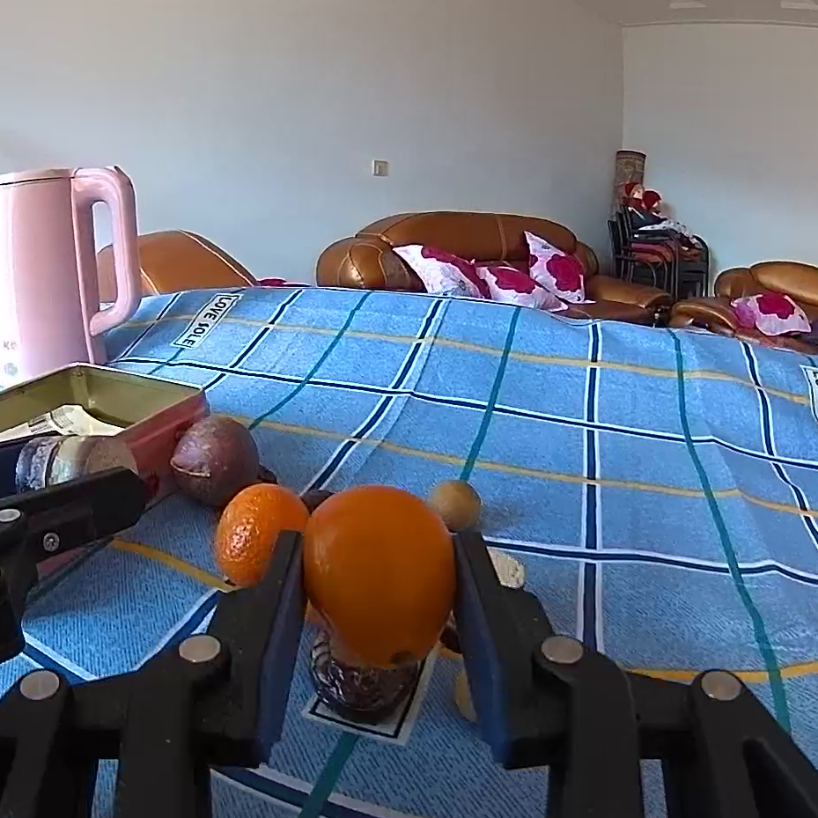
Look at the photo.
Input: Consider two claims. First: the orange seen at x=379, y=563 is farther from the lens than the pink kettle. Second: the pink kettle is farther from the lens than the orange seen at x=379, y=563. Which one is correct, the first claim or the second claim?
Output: the second claim
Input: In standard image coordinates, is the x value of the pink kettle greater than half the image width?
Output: no
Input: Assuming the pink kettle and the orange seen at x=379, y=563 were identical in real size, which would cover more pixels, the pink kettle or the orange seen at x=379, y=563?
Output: the orange
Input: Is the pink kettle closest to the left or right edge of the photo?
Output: left
